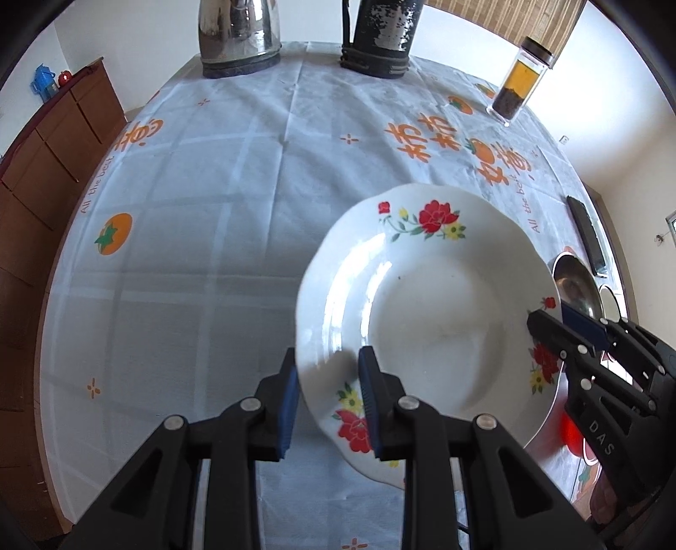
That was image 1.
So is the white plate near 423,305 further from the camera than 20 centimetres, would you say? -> no
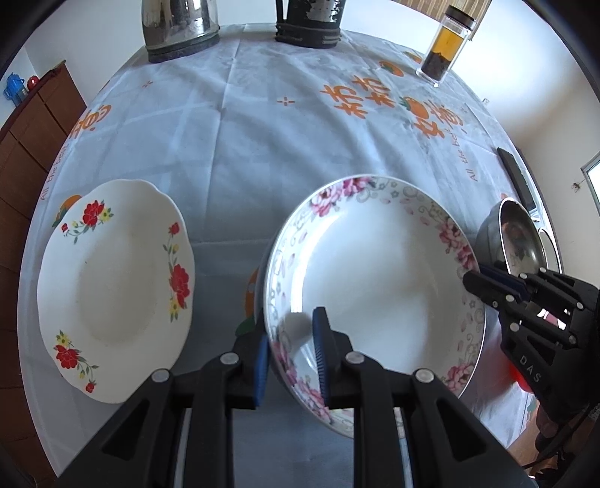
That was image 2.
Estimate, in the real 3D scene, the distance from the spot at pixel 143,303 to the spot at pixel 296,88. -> 30.1 centimetres
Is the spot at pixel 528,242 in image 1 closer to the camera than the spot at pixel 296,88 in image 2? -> yes
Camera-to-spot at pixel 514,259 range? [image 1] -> 14.2 centimetres
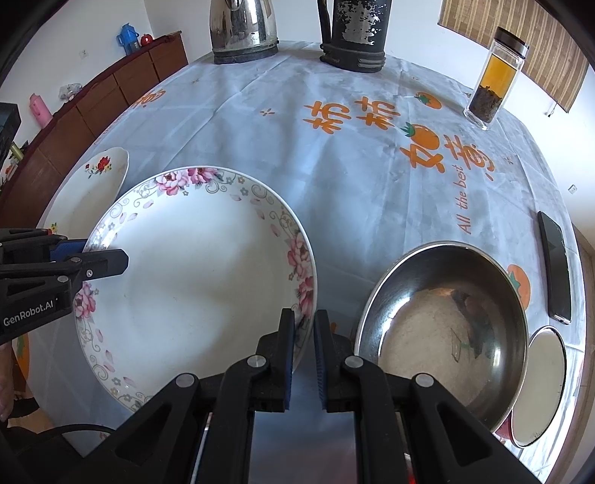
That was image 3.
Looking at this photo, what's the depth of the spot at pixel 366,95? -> 30.3 centimetres
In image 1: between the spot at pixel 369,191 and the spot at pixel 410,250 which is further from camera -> the spot at pixel 369,191
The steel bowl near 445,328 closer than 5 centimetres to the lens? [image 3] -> no
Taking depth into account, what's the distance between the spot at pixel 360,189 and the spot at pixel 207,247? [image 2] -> 12.2 centimetres
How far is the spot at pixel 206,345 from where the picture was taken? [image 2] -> 14.8 centimetres
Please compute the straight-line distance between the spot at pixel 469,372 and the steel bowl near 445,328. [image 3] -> 3.9 centimetres
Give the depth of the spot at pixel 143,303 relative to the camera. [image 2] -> 14.6 centimetres
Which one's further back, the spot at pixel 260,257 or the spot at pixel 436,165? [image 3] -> the spot at pixel 436,165
